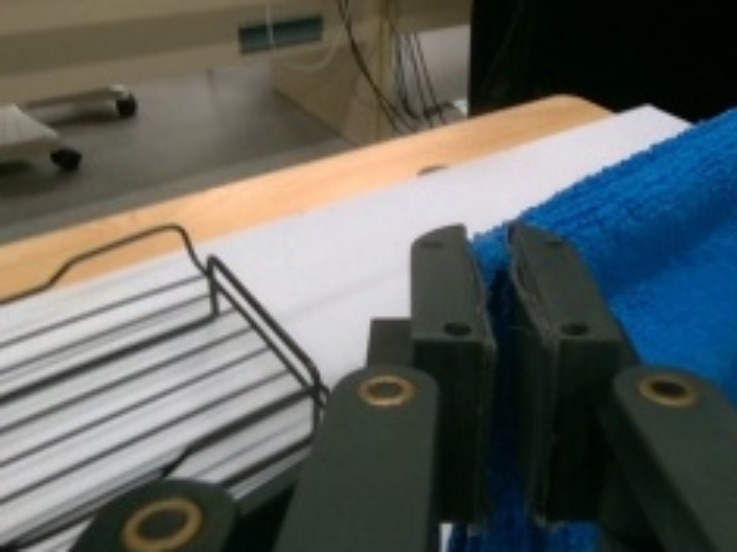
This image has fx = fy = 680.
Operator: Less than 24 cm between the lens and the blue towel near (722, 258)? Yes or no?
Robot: Yes
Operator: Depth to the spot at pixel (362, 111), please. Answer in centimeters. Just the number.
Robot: 186.1
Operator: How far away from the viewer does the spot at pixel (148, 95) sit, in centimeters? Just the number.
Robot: 215.1
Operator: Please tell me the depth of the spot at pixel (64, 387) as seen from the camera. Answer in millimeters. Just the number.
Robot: 355
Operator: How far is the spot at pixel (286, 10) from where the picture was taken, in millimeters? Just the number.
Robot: 1522
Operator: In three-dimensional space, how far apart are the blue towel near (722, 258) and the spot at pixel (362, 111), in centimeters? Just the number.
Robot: 177.0
